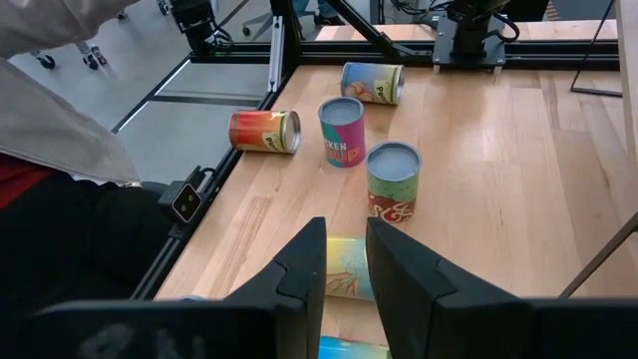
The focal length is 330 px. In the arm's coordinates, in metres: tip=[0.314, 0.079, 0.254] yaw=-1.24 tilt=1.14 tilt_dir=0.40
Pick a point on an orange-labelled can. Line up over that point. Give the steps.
Orange-labelled can: at (264, 131)
Where the gripper would land: below the picture
Error right in the picture ≈ -0.124 m
Error up in the picture ≈ 0.337 m
Picture right, in the arm's axes = (cos(yaw), sin(yaw)) = (cos(-1.24), sin(-1.24)) = (0.325, -0.946)
Picture up, in the arm's axes = (-sin(yaw), cos(yaw)) = (0.946, 0.325)
Move = error right × picture right + error up × picture up = -0.124 × (0.325, -0.946) + 0.337 × (0.946, 0.325) = (0.279, 0.227) m
Goal = tip + move = (0.314, 0.079) + (0.279, 0.227) = (0.593, 0.306) m
Length of the move = √(0.279² + 0.227²) = 0.360 m
Lined up already (within 0.02 m)? 0.360 ≥ 0.02, so no
